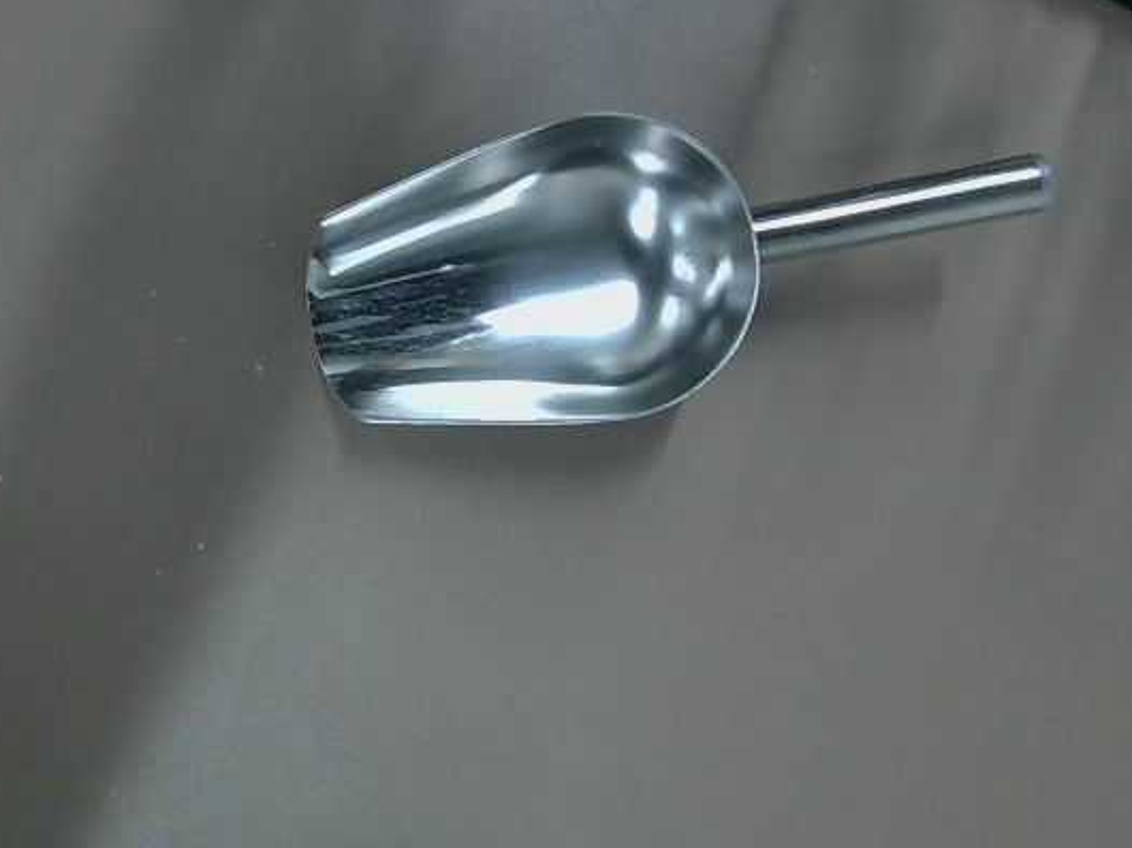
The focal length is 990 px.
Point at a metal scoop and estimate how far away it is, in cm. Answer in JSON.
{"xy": [532, 276], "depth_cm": 32.4}
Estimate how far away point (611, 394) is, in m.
0.322
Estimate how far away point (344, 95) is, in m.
0.344
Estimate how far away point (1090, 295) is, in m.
0.363
